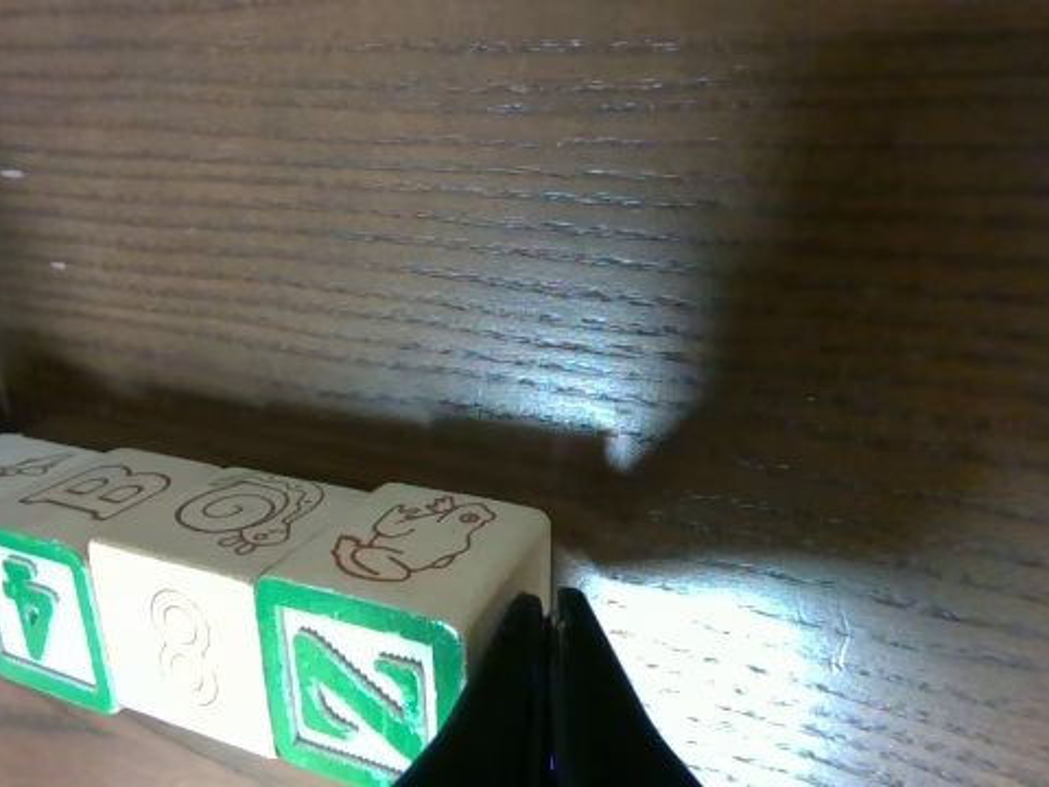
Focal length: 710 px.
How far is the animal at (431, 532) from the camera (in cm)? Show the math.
True size ≈ 2.3 cm
Edge pixels: (336, 564), (492, 512)
Apparent size = √((492 − 336)² + (564 − 512)²) = 164 px
Distance from the camera = focal length × true size ÷ apparent size = 710 × 2.3 ÷ 164 = 10.0 cm
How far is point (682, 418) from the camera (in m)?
0.094
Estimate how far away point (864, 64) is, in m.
0.076
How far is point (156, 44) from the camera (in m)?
0.107
